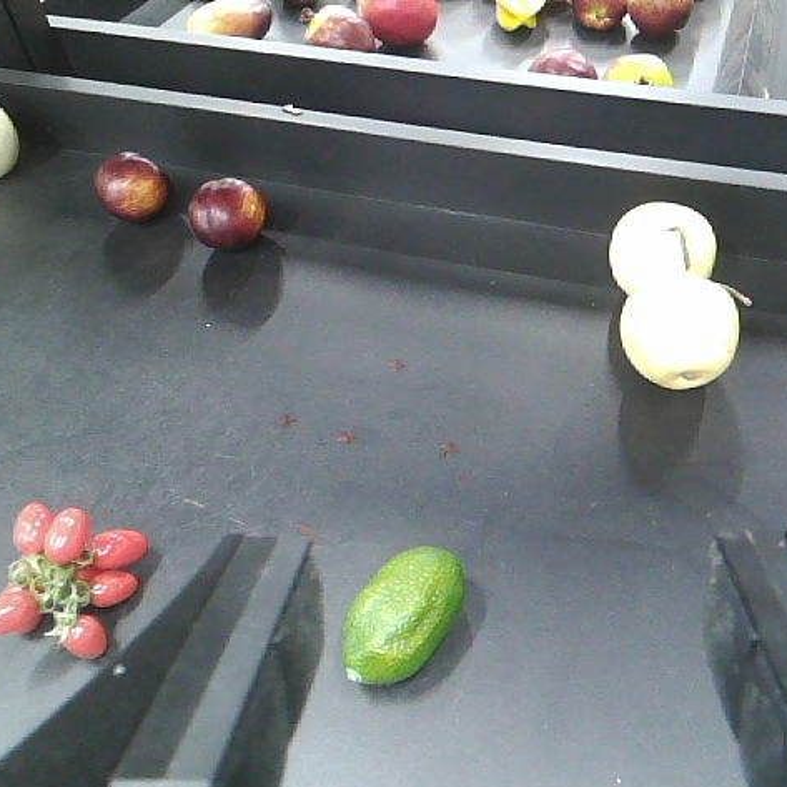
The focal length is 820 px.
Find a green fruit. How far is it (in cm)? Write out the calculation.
Pixel: (398, 623)
Endpoints: (353, 679), (448, 553)
Size in pixels = sqrt((448 - 353)**2 + (679 - 553)**2) = 158 px
True size ~ 8.2 cm
Distance from the camera = focal length * true size / size in pixels = 820 * 8.2 / 158 = 42.6 cm
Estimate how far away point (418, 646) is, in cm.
44.0
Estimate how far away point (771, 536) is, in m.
0.524
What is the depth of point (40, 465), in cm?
57.4
